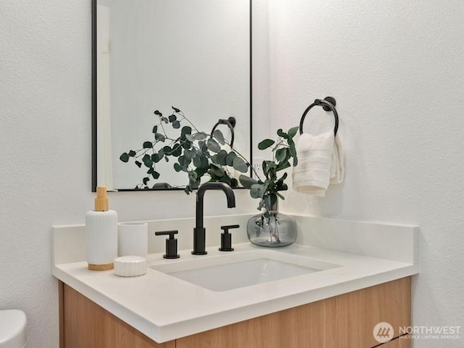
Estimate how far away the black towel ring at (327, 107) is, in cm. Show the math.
Opposite edges: (299, 120), (339, 120)
True span ≈ 13.4 cm
Apparent span = 339 - 299 = 40 px
Focal length ≈ 410 px
Depth = focal length × true span / apparent span = 410 × 13.4 / 40 = 137.3 cm
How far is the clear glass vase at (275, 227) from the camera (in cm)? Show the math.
Opposite edges: (246, 226), (297, 226)
True span ≈ 17.2 cm
Apparent span = 297 - 246 = 51 px
Depth = focal length × true span / apparent span = 410 × 17.2 / 51 = 138.3 cm
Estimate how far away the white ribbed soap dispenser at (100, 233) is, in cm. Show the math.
Opposite edges: (101, 186), (101, 270)
True span ≈ 21.9 cm
Apparent span = 270 - 186 = 84 px
Depth = focal length × true span / apparent span = 410 × 21.9 / 84 = 106.9 cm
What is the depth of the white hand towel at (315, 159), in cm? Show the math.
Opposite edges: (320, 133), (320, 196)
True span ≈ 20.1 cm
Apparent span = 196 - 133 = 63 px
Depth = focal length × true span / apparent span = 410 × 20.1 / 63 = 130.8 cm
